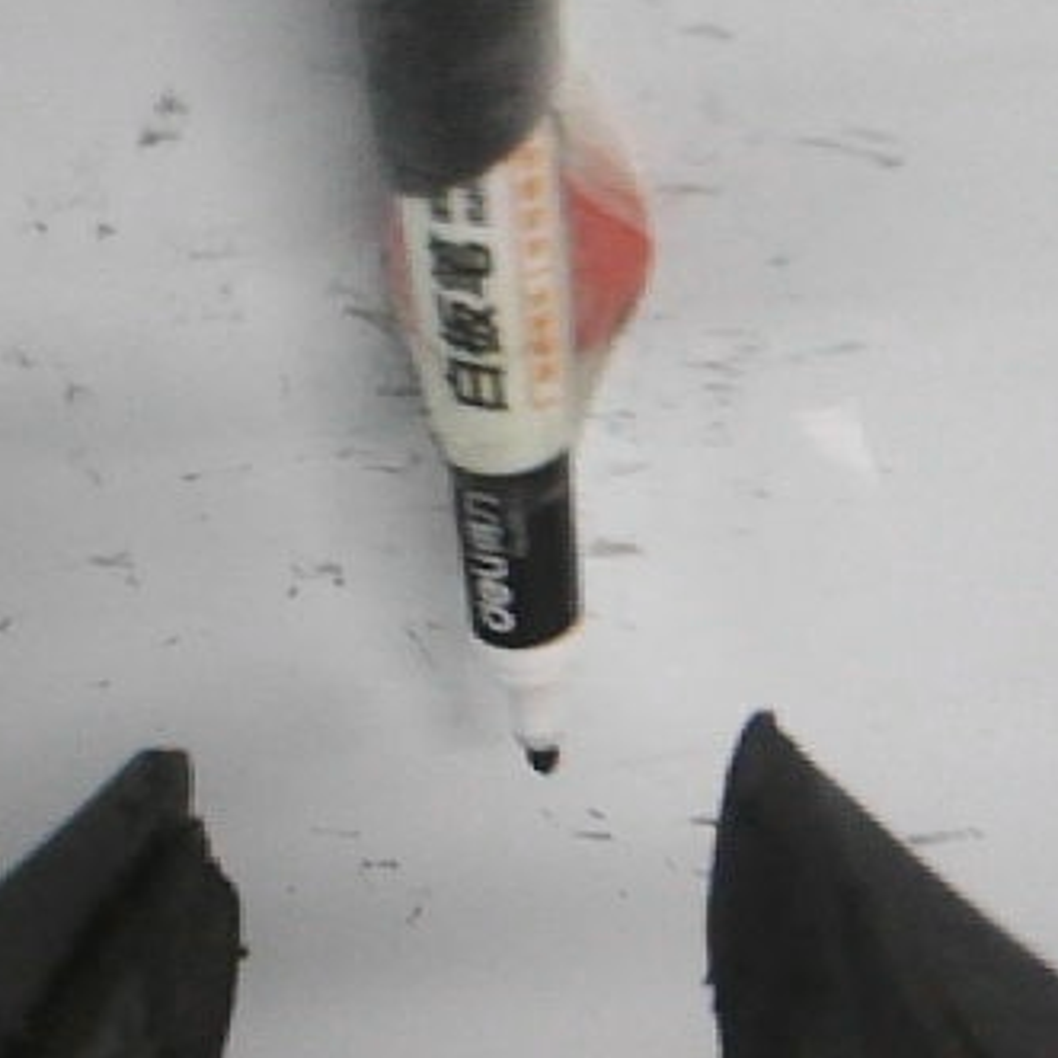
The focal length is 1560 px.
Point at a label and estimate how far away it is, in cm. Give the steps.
Pixel: (516, 519)
Edges: (465, 562), (572, 547)
Apparent size = √((572 − 465)² + (562 − 547)²) = 108 px
True size ≈ 1.3 cm
Distance from the camera = focal length × true size / apparent size = 1560 × 1.3 / 108 = 18.8 cm
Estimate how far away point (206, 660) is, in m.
0.227
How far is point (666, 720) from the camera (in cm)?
23.5
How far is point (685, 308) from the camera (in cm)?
18.7
